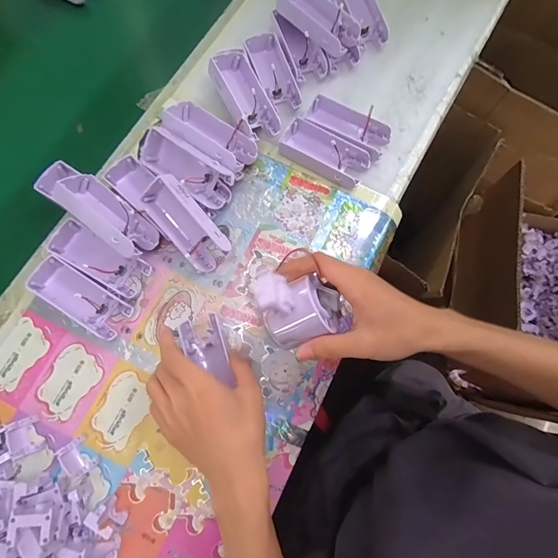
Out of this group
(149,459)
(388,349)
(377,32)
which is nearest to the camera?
(388,349)

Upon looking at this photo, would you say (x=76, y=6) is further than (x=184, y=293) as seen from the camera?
Yes

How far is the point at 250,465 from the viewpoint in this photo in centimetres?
28.4

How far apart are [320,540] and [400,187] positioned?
45.7cm

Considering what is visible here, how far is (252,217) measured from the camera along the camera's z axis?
1.391 ft

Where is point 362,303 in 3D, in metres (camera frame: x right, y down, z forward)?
(0.072, 0.021, 0.300)

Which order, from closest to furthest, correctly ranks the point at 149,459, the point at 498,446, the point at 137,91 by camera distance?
the point at 498,446
the point at 149,459
the point at 137,91

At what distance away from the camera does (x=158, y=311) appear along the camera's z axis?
39.4 cm

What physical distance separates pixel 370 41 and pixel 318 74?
9.1cm

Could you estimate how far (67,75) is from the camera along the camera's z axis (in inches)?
21.52

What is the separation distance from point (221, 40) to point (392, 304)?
16.91 inches

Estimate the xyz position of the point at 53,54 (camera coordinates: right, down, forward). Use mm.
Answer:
(-347, -346, 536)

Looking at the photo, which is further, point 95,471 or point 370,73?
point 370,73

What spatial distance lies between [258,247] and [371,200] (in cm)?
15.3

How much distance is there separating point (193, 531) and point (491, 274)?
1.983ft

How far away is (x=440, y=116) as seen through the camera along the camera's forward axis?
466 mm

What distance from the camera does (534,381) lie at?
0.310 m

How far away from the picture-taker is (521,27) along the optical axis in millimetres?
885

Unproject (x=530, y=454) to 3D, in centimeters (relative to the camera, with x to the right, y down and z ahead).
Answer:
(21.7, 15.1, 29.9)

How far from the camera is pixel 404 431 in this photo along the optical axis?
0.467 metres

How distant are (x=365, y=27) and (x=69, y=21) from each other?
1.441 feet

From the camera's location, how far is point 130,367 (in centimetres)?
37.9

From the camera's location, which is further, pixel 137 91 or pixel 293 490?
pixel 137 91
